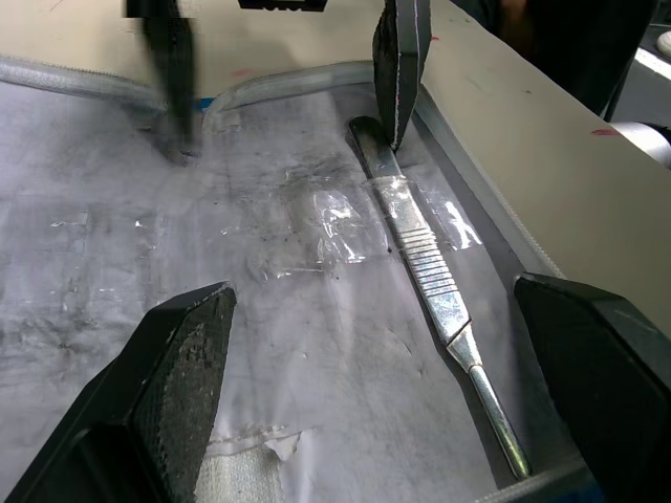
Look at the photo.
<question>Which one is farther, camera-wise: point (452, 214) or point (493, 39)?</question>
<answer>Point (493, 39).</answer>
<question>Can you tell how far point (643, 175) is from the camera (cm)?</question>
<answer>~13.0 centimeters.</answer>
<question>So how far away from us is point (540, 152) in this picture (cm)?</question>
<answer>~13.7 centimeters.</answer>
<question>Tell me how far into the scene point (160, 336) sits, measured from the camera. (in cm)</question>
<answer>~6.7 centimeters.</answer>
